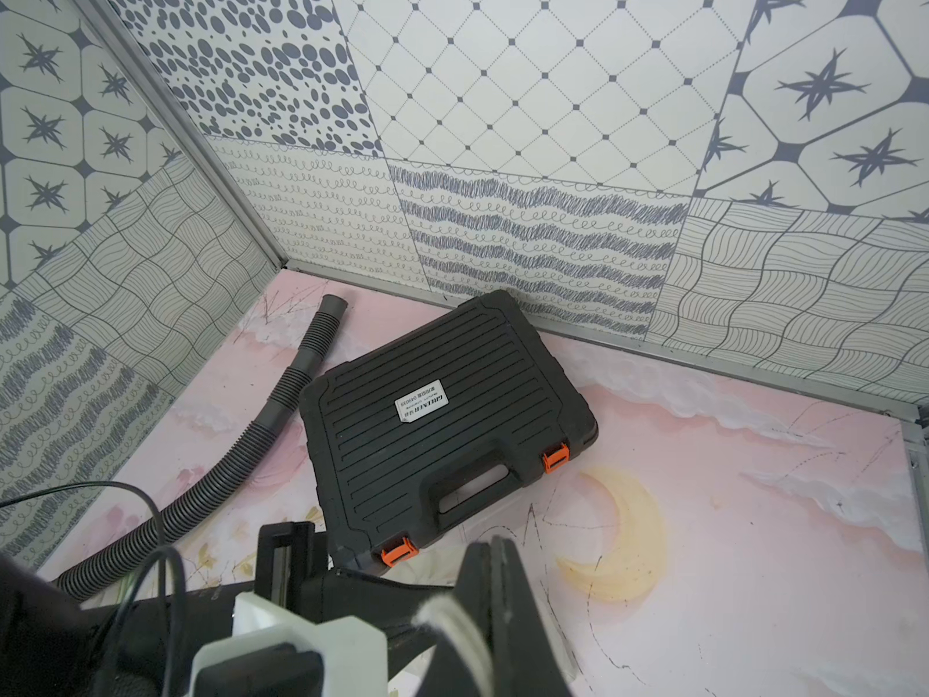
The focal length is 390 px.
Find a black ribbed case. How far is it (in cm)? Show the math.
Position in the image: (440, 423)
Edge pixels: (317, 493), (552, 356)
Apparent size = sqrt((552 - 317)^2 + (493 - 356)^2) = 272 px
Real size: about 35.9 cm
Depth = focal length * real size / apparent size = 390 * 35.9 / 272 = 51.5 cm
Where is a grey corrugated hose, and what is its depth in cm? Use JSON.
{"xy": [273, 417], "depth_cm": 61.9}
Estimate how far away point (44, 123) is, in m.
0.525
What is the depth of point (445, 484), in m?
0.514
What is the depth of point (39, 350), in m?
0.566
